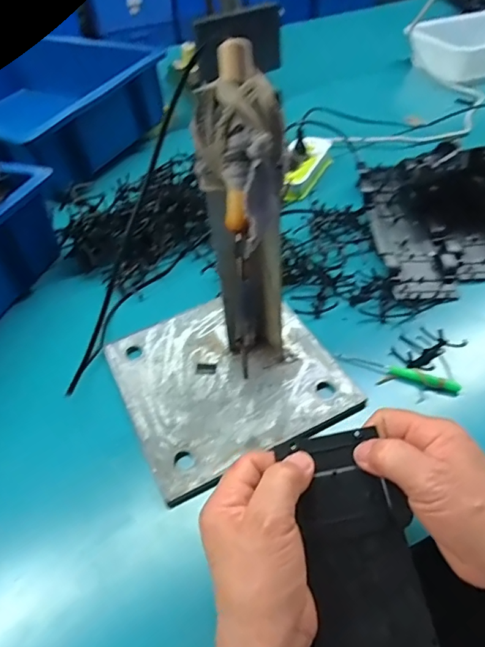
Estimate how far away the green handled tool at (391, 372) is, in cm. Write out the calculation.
Edge pixels: (335, 354), (460, 392)
Physical size across the view ≈ 12.4 cm
Size in pixels = √((460 - 335)² + (392 - 354)²) = 131 px
Focal length ≈ 470 px
Distance from the camera = focal length · physical size / size in pixels = 470 · 12.4 / 131 = 44.5 cm
